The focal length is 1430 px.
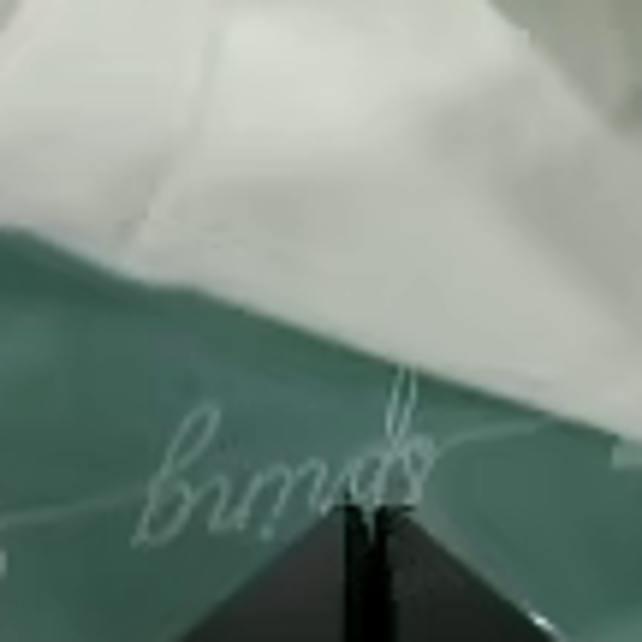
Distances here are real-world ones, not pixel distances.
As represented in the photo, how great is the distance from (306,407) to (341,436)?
0.047 feet

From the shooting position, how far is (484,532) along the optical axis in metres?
0.435

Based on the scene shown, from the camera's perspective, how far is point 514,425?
1.455ft

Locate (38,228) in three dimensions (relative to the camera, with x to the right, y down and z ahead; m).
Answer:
(-0.073, -0.024, 0.376)

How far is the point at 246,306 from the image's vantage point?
1.324 feet

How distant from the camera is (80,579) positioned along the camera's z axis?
1.226 feet

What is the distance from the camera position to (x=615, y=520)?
46.0 cm

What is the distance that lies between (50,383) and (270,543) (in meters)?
0.077

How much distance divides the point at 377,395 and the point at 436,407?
0.82 inches

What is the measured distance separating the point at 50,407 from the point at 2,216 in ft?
0.166

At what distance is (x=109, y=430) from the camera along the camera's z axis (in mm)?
381

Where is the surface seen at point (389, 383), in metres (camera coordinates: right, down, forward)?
(0.020, 0.019, 0.423)

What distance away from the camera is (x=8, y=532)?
366 millimetres

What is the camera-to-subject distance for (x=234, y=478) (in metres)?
0.397

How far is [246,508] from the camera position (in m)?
0.398

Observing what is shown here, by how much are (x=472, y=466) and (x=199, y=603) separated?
0.319ft

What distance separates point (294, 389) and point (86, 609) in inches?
3.32

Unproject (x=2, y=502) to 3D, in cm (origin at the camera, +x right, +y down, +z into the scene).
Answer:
(-8.1, 4.6, 36.6)
